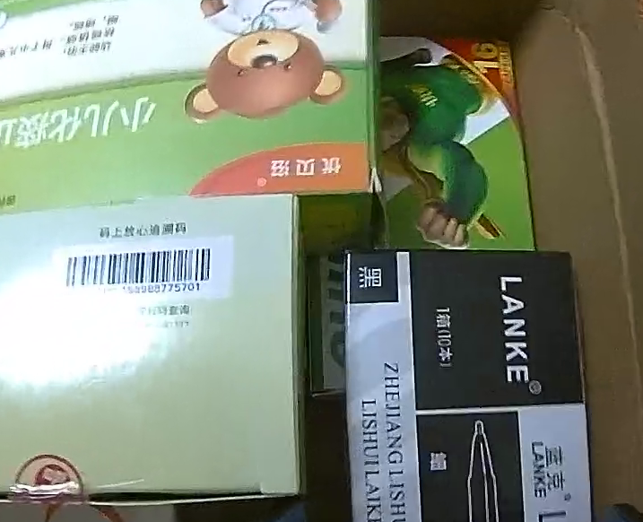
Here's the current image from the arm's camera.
Give me the range from the camera to point x=428, y=91. I need it in metres. Leave out the unit.
0.220
What's the camera's distance to point x=517, y=387? I need it in metres. Leave out the unit.
0.164
how far away is point x=345, y=367 from the camera in this shot
I need it in metres. Leave out the unit.
0.166
Give me the range from the camera to point x=544, y=465. I need it in metres. Leave out the unit.
0.158
please estimate depth for point x=82, y=44
I need it in metres. Leave out the unit.
0.180
When you look at this picture and think about how far things are from the camera, which would you say is nearer, point x=45, y=66 or point x=91, y=352?
point x=91, y=352
